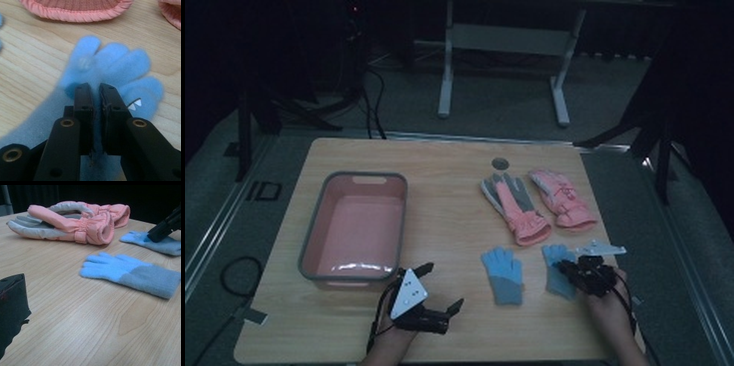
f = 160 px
Tell me the distance from the camera to the surface at [84, 17].
Answer:
14.0 centimetres
Give me the depth of the blue glove at [114, 68].
Answer:
10.8 centimetres
Say which is more distant from the camera: the surface at [93, 170] or the surface at [43, 111].
Answer:
The surface at [43, 111]
